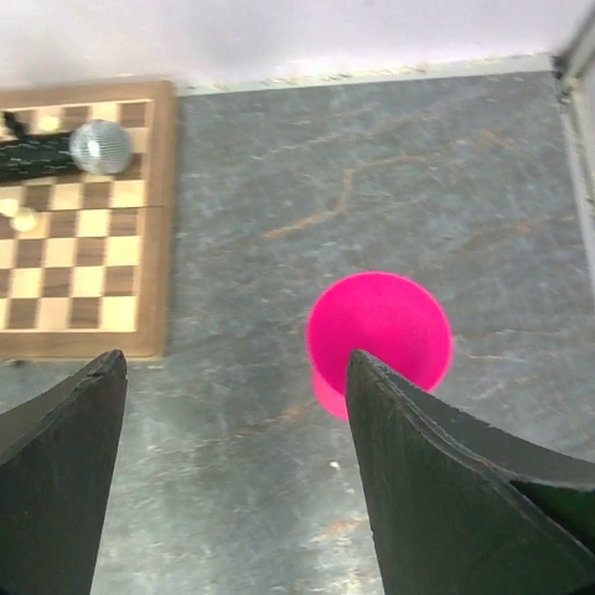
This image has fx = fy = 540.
Operator: To push the microphone toward the gripper, which side of it should your hand go on, left or right, as seen from the camera?
Robot: left
Operator: If grasping right here misses the microphone, should the retry be further to the right or left in the camera view?
Robot: left
